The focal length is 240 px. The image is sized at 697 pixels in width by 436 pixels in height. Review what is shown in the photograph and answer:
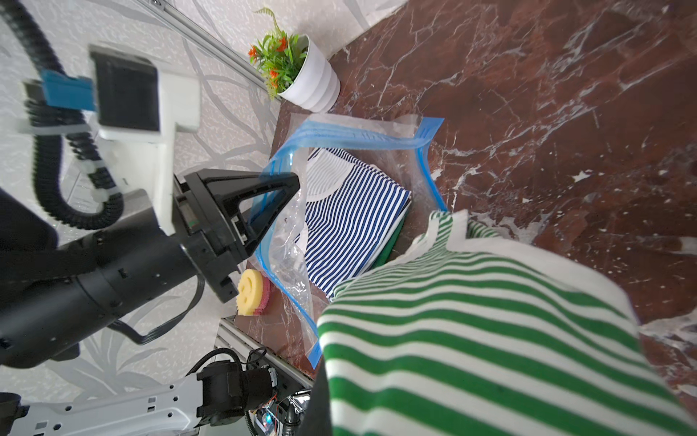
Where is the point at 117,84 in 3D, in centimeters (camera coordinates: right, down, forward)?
(-10.6, -6.0, 11.6)

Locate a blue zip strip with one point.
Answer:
(357, 140)

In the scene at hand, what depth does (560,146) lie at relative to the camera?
0.27m

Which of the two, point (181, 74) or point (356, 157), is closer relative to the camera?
point (181, 74)

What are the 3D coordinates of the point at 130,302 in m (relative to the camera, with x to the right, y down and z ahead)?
(-0.138, 0.051, 0.161)

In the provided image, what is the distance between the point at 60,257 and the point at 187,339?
0.67m

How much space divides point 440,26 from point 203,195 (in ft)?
1.56

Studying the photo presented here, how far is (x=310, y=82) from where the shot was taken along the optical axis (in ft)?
1.71

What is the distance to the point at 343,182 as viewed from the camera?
0.43 m

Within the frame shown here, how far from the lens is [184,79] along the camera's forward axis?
0.13 meters

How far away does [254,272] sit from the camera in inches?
23.22

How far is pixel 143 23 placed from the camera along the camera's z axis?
0.62m

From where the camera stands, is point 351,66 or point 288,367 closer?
point 288,367

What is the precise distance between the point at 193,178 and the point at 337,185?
0.924 feet

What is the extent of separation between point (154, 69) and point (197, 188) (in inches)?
2.89

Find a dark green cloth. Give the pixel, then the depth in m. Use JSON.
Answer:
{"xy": [391, 243], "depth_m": 0.375}

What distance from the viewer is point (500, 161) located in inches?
12.21

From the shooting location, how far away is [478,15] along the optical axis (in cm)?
37.9

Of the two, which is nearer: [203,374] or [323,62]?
[203,374]
